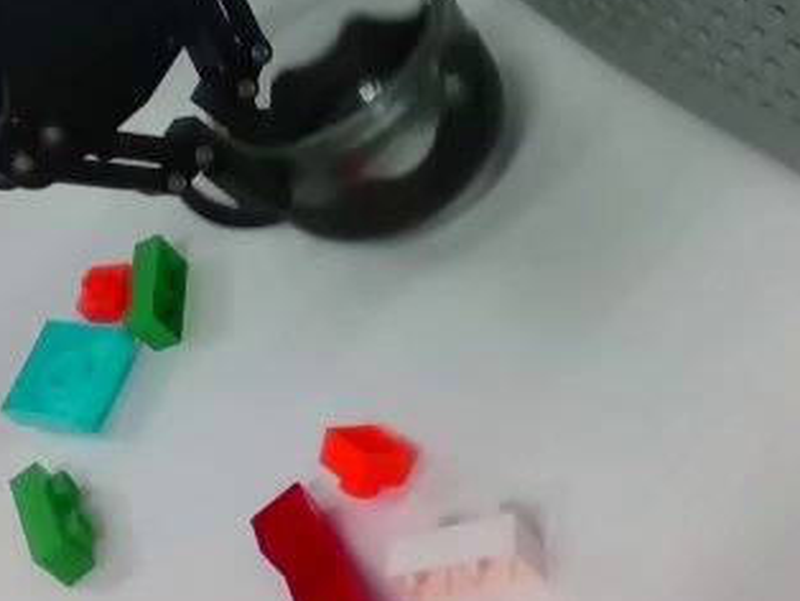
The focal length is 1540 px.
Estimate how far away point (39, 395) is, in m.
0.444
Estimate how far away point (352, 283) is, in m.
0.421
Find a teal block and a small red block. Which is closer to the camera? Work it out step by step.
Teal block: at (72, 378), depth ≈ 44.2 cm
Small red block: at (373, 459), depth ≈ 36.2 cm
Comparison: 36.2 < 44.2
Closer: small red block
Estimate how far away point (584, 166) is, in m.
0.402
